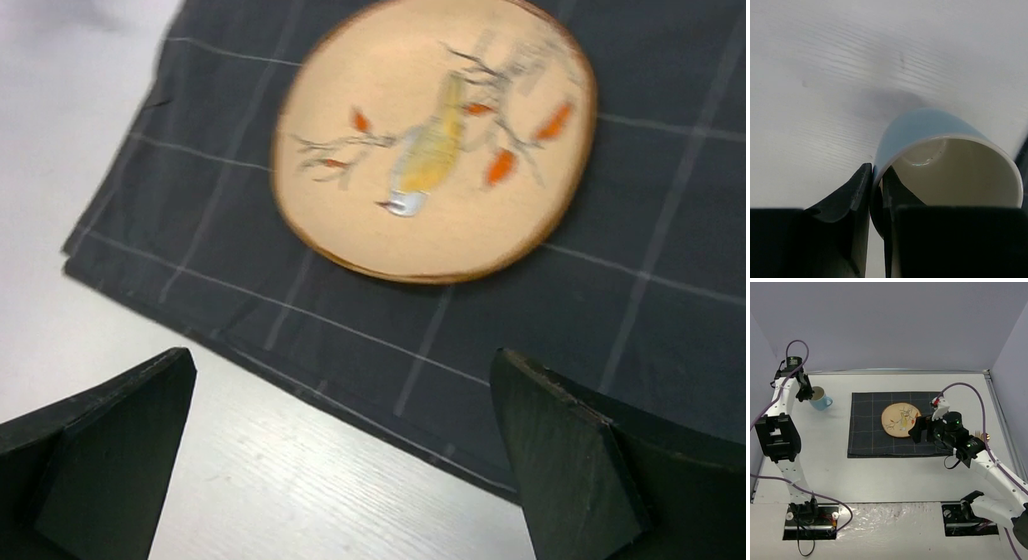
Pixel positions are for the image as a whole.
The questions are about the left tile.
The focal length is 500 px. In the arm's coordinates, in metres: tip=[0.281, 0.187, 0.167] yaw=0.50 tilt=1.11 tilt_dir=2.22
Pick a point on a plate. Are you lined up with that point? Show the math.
Plate: pixel (431, 133)
Spot straight below the gripper: (421, 383)
Error right in the image ≈ 0.015 m
Error up in the image ≈ 0.159 m
Image right, in the arm's axes = (cos(yaw), sin(yaw)) = (cos(0.50), sin(0.50)) = (0.878, 0.479)
Image up, in the arm's axes = (-sin(yaw), cos(yaw)) = (-0.479, 0.878)
Move = error right * image right + error up * image up = 0.015 * (0.878, 0.479) + 0.159 * (-0.479, 0.878) = (-0.063, 0.147) m
Target = tip + move = (0.281, 0.187) + (-0.063, 0.147) = (0.218, 0.334) m
Length of the move = sqrt((-0.063)^2 + 0.147^2) = 0.160 m
Lined up (within 0.02 m)? 0.160 >= 0.02, so no
